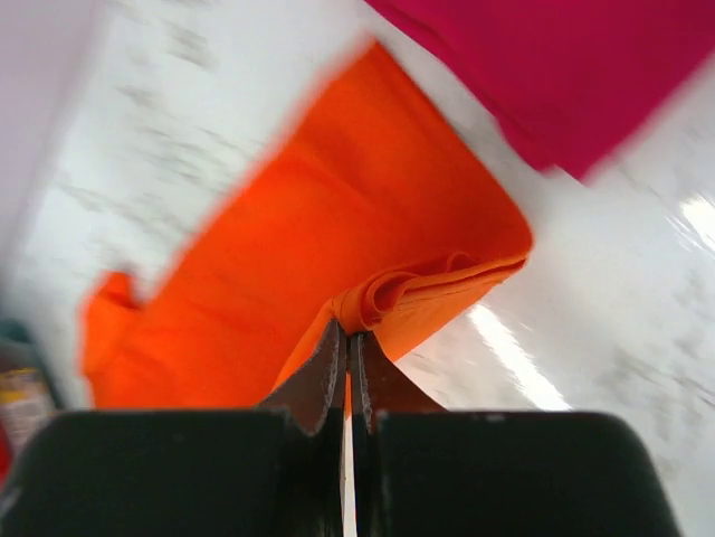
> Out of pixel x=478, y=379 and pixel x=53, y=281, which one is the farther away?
pixel x=53, y=281
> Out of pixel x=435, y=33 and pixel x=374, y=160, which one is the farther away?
pixel x=374, y=160
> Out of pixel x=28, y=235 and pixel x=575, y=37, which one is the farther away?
pixel x=28, y=235
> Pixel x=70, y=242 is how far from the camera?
52 cm
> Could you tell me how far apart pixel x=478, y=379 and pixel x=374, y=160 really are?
16 cm
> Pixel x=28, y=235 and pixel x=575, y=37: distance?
66 cm
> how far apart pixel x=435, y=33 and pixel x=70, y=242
49 cm
